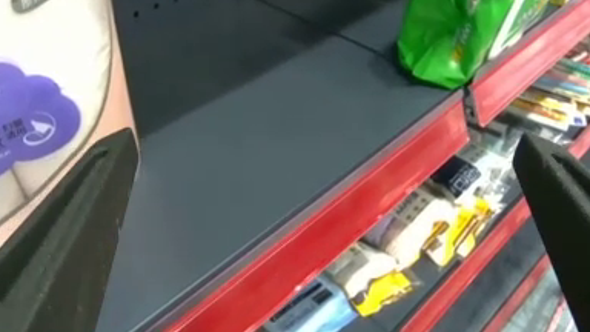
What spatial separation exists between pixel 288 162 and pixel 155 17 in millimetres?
280

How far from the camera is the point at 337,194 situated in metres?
0.347

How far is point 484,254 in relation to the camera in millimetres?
837

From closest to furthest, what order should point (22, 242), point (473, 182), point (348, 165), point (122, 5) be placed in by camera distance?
point (22, 242)
point (348, 165)
point (122, 5)
point (473, 182)

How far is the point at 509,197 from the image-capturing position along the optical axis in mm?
875

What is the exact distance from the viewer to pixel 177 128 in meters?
0.398

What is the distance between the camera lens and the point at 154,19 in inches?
21.34

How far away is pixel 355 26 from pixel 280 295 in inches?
11.99

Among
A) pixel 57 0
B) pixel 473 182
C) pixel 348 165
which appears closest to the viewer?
pixel 57 0

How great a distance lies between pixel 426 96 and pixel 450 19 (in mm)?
65

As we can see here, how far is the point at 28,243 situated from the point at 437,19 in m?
0.371

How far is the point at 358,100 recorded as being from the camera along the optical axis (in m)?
0.422

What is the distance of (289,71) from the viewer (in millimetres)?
458

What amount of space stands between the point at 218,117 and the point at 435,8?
19.0cm

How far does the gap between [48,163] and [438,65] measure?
304 millimetres

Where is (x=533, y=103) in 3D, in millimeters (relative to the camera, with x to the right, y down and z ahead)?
(484, -126, 1031)

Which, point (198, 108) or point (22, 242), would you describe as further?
point (198, 108)

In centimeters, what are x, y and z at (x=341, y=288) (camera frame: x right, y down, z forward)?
(6.6, 17.4, 71.8)

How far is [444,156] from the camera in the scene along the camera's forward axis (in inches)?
16.66

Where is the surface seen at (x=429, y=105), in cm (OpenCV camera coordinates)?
(11.0, -4.9, 41.6)

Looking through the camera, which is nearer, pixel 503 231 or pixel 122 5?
pixel 122 5

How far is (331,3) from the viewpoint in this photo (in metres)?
0.559
